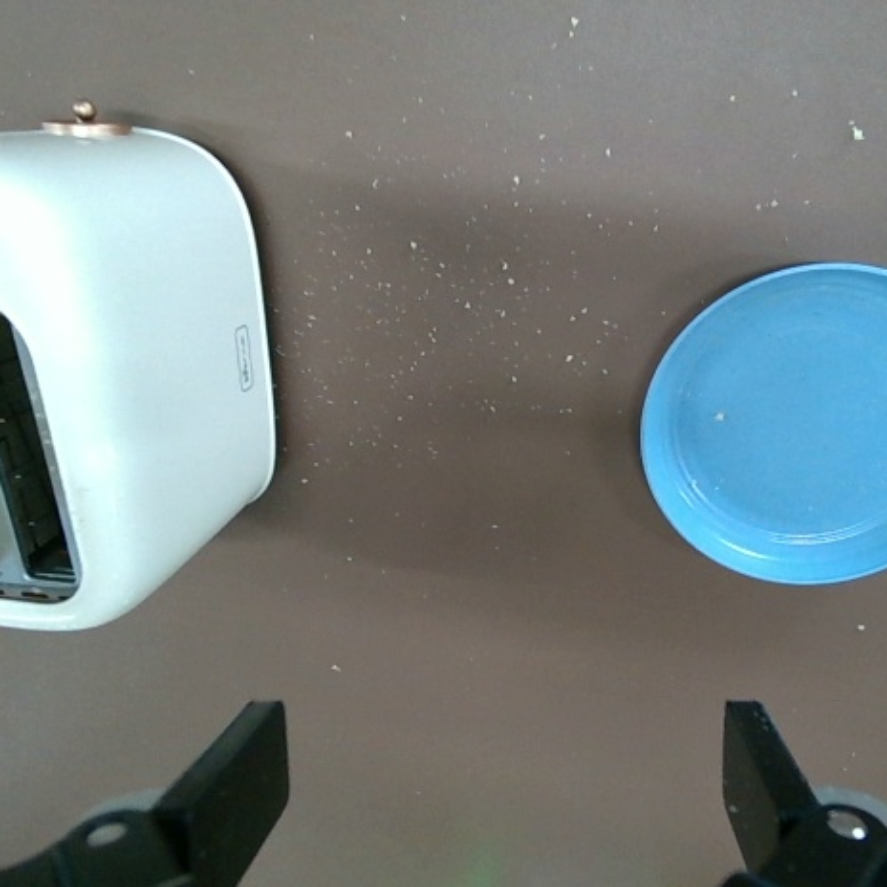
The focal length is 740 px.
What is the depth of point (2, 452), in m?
0.324
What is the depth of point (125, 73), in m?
0.402
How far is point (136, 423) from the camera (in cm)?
32.7
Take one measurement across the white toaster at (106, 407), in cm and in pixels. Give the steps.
Physical size ≈ 24.1 cm
Endpoints: (104, 124), (108, 620)
Apparent size = √((108 - 104)² + (620 - 124)²) = 496 px
